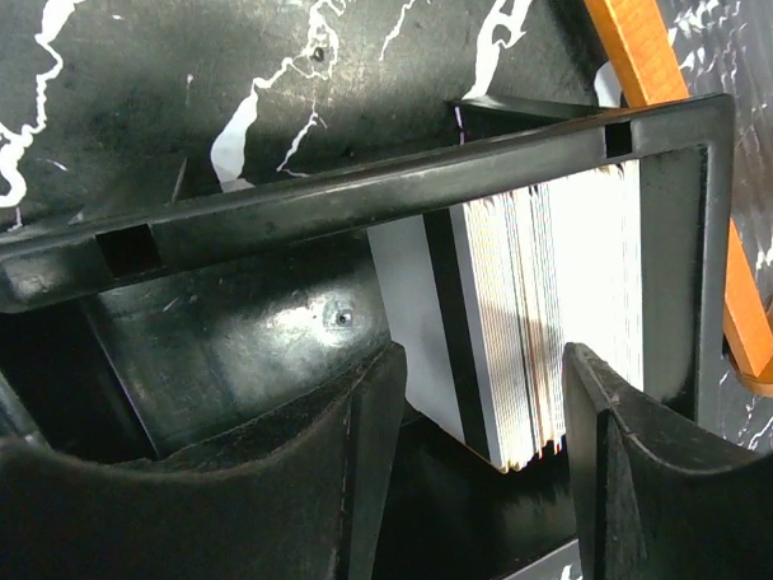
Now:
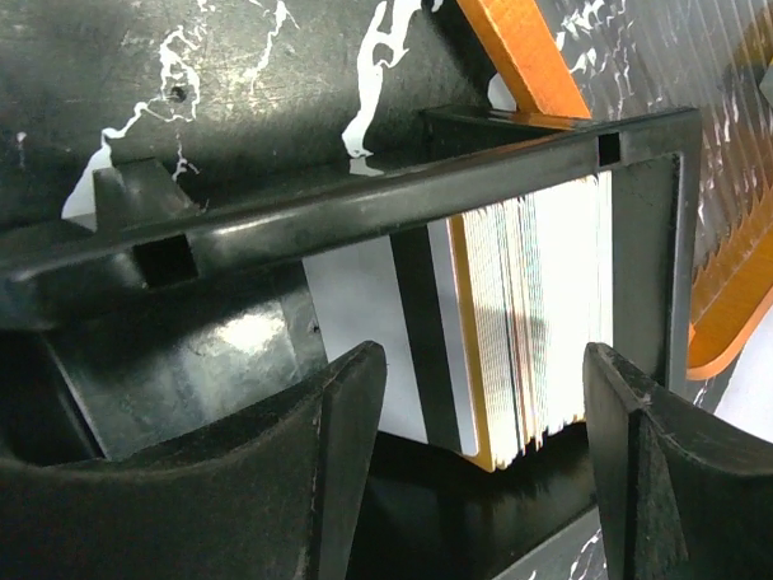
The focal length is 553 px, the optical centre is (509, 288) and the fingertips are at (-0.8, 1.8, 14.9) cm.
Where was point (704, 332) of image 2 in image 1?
out of view
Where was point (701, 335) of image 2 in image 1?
out of view
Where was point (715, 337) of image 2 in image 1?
out of view
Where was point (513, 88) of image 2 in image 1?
[621, 75]
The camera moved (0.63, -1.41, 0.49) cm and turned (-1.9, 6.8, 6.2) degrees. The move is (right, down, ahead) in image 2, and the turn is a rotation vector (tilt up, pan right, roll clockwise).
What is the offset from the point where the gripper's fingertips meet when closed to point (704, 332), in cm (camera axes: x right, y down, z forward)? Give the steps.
Same point in image 1: out of view, so can't triangulate
Estimated depth ~ 27.3 cm
Right of the camera = (x - centre x) * depth / focal length = (704 - 509) * 27.3 / 553 = 9.6 cm
Down from the camera = (y - centre y) * depth / focal length = (332 - 288) * 27.3 / 553 = 2.2 cm
Offset = (right, down, depth) - fingertips = (9.6, 2.2, 27.3) - (-0.8, 1.8, 14.9) = (10.4, 0.4, 12.4) cm
Would the fingertips close on that exact spot? no
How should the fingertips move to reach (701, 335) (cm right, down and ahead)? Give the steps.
Same point in image 1: out of view, so can't triangulate
Estimated depth ~ 27.2 cm
Right of the camera = (x - centre x) * depth / focal length = (701 - 509) * 27.2 / 553 = 9.4 cm
Down from the camera = (y - centre y) * depth / focal length = (335 - 288) * 27.2 / 553 = 2.3 cm
Offset = (right, down, depth) - fingertips = (9.4, 2.3, 27.2) - (-0.8, 1.8, 14.9) = (10.2, 0.5, 12.3) cm
Would the fingertips close on that exact spot? no
